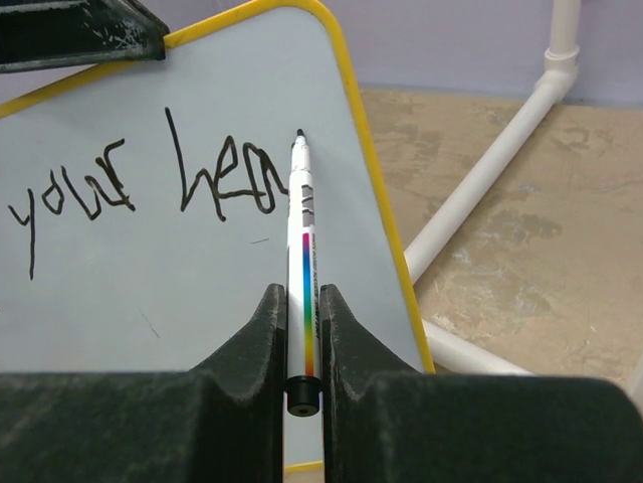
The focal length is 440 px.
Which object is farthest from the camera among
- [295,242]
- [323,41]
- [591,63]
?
[591,63]

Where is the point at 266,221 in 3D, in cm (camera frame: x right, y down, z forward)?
(-2.9, -1.0, 23.3)

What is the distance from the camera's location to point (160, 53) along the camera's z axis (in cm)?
19.8

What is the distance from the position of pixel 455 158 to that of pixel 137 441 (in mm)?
502

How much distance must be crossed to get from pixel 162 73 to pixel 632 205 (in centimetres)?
39.3

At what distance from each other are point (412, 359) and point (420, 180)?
27.4cm

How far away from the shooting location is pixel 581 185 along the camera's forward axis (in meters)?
0.42

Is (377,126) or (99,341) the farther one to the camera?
(377,126)

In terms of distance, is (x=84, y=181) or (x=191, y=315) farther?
(x=191, y=315)

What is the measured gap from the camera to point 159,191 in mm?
231

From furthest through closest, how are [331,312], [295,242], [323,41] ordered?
[323,41]
[295,242]
[331,312]

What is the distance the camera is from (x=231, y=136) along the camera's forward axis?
217 mm

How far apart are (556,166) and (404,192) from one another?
152 mm

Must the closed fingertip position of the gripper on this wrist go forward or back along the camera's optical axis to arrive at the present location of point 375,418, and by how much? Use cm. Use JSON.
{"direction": "back", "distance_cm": 10.7}

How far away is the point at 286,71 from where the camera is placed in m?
0.20

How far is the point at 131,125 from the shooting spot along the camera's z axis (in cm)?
21.8

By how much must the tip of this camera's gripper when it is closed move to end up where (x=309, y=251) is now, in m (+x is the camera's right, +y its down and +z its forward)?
(0.002, -0.025, 0.009)

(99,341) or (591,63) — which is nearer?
(99,341)

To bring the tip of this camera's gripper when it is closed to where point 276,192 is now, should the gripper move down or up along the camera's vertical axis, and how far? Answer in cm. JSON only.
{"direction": "up", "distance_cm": 5.3}

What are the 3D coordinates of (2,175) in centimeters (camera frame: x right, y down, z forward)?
(-17.5, -3.6, 23.3)

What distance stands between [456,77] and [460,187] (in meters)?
0.24

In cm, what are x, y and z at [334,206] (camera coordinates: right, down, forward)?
(0.6, -1.8, 22.8)

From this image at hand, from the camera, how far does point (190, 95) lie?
0.21 m

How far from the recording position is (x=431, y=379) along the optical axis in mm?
35

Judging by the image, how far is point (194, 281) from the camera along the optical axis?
0.819ft

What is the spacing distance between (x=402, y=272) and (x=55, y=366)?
0.769ft

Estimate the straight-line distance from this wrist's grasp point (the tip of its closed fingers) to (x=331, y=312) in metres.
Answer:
0.04
